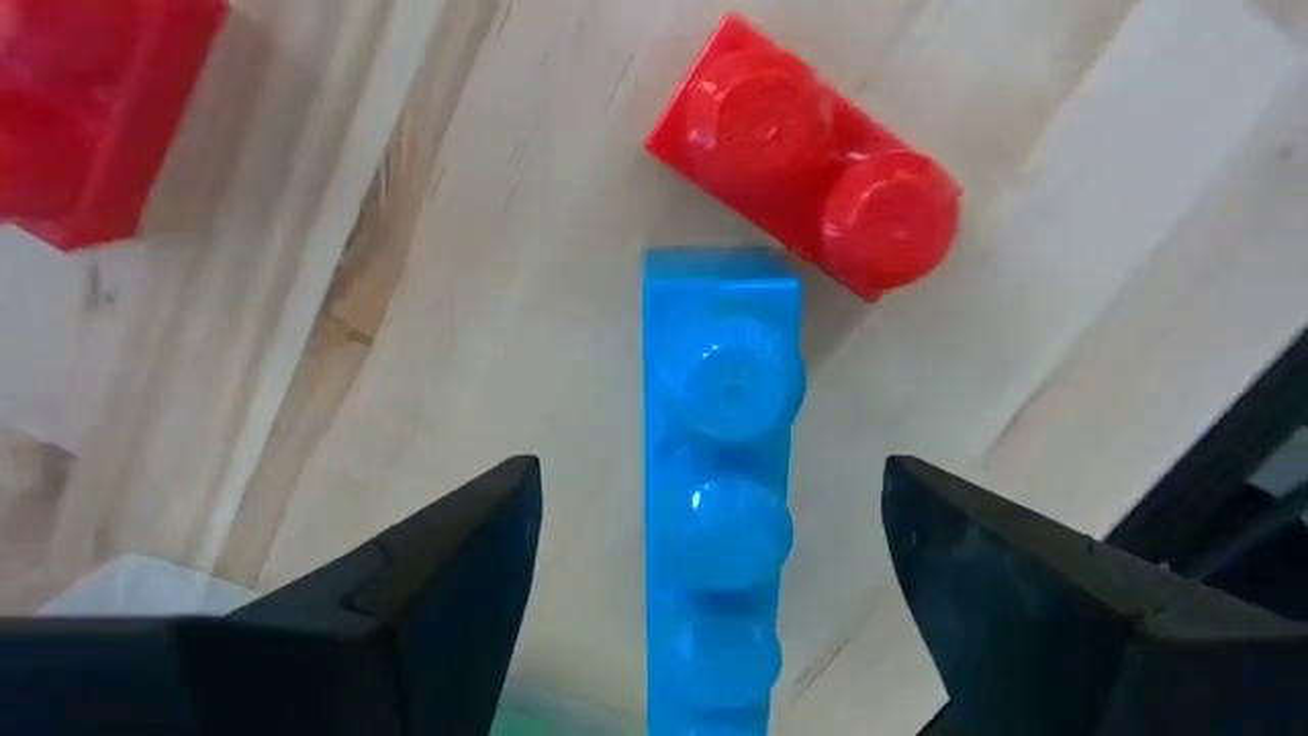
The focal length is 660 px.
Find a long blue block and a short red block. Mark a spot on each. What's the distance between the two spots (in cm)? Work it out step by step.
Long blue block: at (720, 481), depth ≈ 12.6 cm
Short red block: at (812, 156), depth ≈ 12.2 cm
Gap across the image ≈ 6.3 cm
Depth gap = 12.6 − 12.2 = 0.4 cm
Total distance = √(gap across the image² + depth gap²) = √(6.3² + 0.4²) = 6.3 cm
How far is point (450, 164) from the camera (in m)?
0.155
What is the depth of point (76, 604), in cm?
19.5
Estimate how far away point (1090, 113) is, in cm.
15.5
